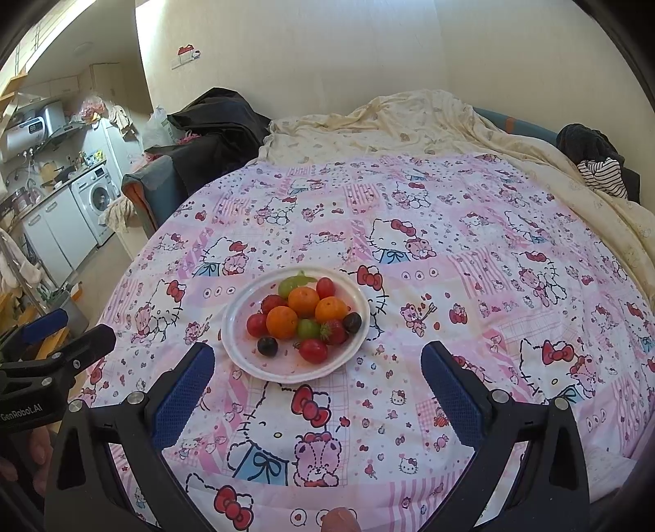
Measured from the camera, the farther of point (483,365) and point (371,485) is point (483,365).
Measured from the camera, the farther of point (356,287) and point (391,108) is point (391,108).
Measured from the camera, the farther of point (330,461) and point (385,188) is point (385,188).
Point (145,272) lies at roughly 41.9 cm from the camera.
